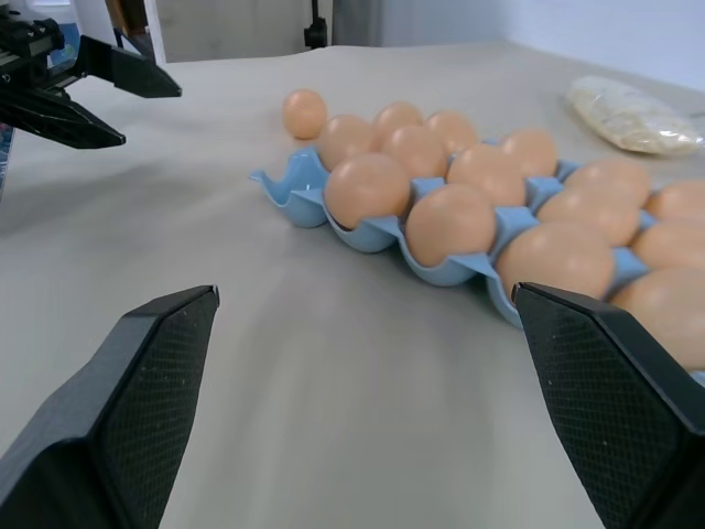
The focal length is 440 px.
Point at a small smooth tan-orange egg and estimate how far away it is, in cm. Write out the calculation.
Position in the image: (452, 220)
Opposite edges: (405, 235), (492, 210)
Size in the image = √((492 - 405)² + (235 - 210)²) = 91 px
Physical size ≈ 4.4 cm
Depth = focal length · physical size / size in the image = 440 · 4.4 / 91 = 21.3 cm
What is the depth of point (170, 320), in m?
0.076
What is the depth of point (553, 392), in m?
0.086
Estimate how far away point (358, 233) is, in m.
0.235
